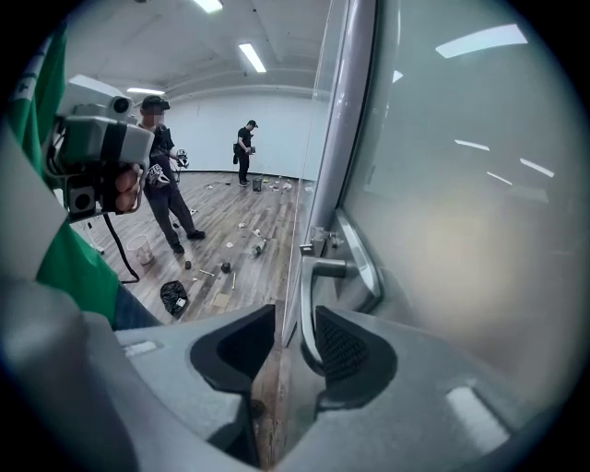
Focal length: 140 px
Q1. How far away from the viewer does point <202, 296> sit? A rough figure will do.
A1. The range from the camera to point <202, 296> is 1.0 meters.

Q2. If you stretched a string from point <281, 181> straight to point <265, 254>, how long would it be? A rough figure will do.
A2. Point <281, 181> and point <265, 254> sit about 3.0 meters from each other.

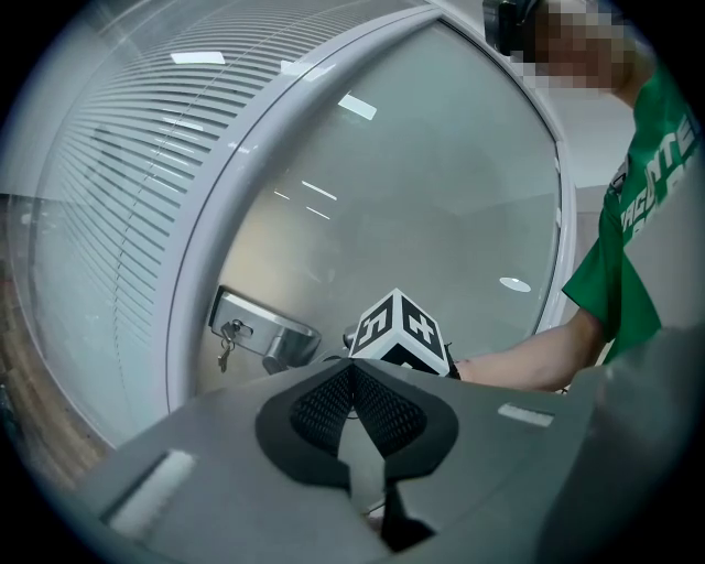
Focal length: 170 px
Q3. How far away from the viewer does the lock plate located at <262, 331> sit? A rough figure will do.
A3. The range from the camera to the lock plate located at <262, 331> is 0.2 meters.

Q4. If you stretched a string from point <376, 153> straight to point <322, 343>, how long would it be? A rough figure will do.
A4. Point <376, 153> and point <322, 343> sit about 0.3 meters from each other.

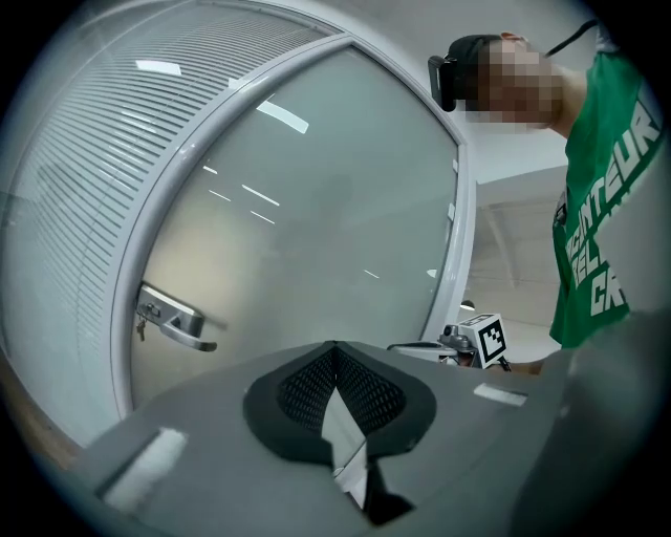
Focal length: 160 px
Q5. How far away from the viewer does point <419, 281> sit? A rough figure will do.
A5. The range from the camera to point <419, 281> is 0.5 meters.

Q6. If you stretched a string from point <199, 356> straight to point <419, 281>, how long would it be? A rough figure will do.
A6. Point <199, 356> and point <419, 281> sit about 0.7 meters from each other.

